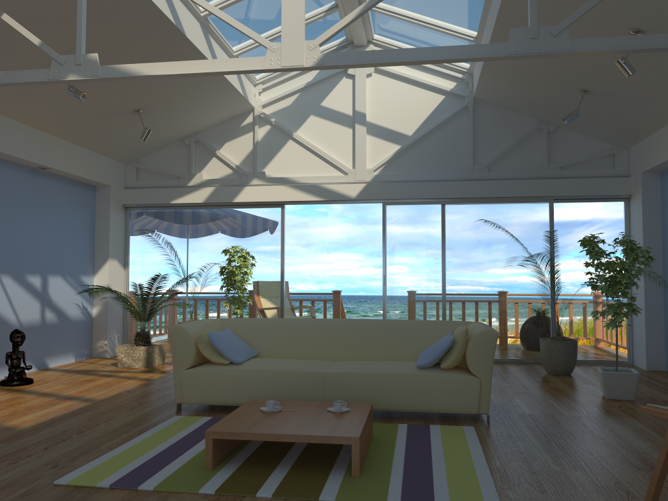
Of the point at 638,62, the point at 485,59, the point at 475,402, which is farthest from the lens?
the point at 638,62

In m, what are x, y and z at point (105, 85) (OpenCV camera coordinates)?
(-2.25, -1.62, 5.69)

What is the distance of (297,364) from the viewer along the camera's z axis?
433 centimetres

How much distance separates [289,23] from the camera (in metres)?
3.43

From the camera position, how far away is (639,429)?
151 inches

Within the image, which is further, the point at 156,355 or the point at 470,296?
the point at 470,296

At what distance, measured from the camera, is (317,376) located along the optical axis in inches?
163

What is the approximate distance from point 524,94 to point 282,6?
388 cm

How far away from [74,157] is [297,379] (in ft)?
13.8

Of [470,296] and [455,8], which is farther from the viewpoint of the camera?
[470,296]

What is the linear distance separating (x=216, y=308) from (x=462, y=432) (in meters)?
4.56

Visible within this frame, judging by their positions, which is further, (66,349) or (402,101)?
(402,101)

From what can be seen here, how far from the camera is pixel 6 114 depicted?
5523 millimetres

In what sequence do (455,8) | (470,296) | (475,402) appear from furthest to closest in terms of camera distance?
(470,296) → (455,8) → (475,402)

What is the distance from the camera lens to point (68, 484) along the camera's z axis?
2.77 meters

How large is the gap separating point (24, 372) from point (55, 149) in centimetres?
241

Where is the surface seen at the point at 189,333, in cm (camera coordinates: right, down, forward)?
(-109, 63, 435)

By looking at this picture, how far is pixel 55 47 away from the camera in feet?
15.8

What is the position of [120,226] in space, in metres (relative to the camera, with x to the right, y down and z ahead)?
(-2.84, -0.32, 7.68)

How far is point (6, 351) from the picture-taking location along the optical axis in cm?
584

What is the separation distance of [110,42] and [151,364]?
3466 millimetres

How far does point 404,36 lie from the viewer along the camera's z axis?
6962 millimetres

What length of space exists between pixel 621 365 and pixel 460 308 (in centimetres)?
193
